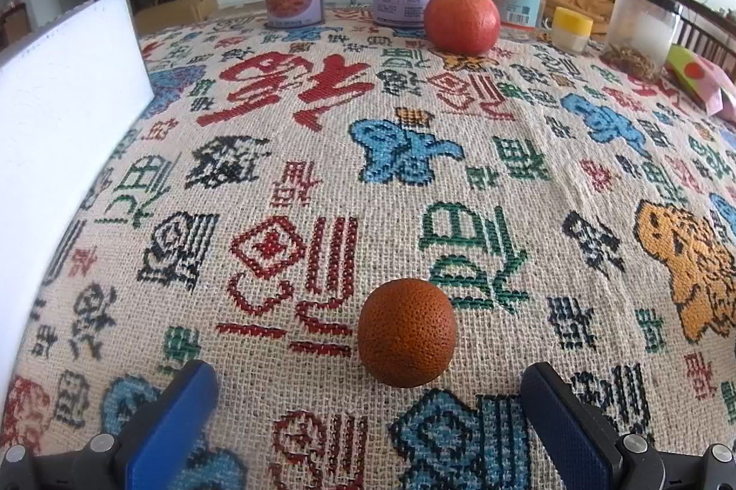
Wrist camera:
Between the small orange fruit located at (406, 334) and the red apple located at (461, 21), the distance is 10.5 in.
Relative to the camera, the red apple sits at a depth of 9.3 in.
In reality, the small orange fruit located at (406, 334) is 1.1 in wide.
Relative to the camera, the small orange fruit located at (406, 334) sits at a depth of 3.6 in.
